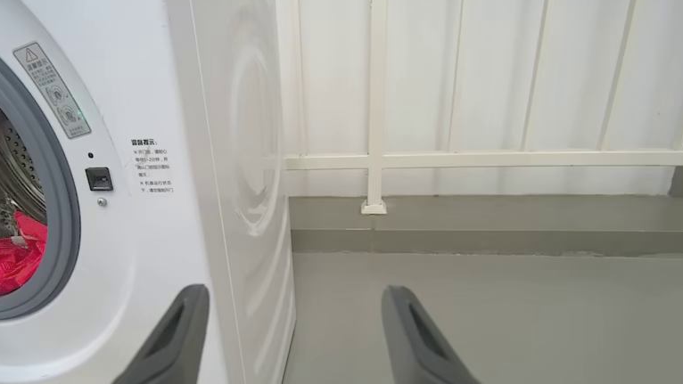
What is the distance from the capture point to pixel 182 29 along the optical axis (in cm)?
32.2

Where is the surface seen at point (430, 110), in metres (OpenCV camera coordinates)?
(0.217, -0.205, 1.157)

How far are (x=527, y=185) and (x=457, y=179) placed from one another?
18.5 cm

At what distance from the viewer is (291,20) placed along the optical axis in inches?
41.84

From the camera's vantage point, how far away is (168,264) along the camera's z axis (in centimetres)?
36.7

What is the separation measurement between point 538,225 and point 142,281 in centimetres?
97.2

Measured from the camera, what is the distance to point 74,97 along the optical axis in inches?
13.18

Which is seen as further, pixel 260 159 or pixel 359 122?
pixel 359 122

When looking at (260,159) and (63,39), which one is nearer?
(63,39)

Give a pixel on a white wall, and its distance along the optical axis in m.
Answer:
(424, 41), 1.099 m

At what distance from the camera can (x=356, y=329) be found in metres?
0.831

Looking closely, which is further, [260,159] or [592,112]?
[592,112]

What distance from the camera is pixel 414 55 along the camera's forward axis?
1111 mm

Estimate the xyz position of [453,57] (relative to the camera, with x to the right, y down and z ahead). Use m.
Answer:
(0.261, -0.320, 1.111)

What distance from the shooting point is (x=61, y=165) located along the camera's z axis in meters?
0.357

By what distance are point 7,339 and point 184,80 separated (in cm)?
37.7

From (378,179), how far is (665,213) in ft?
2.291

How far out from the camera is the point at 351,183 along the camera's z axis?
1.223m
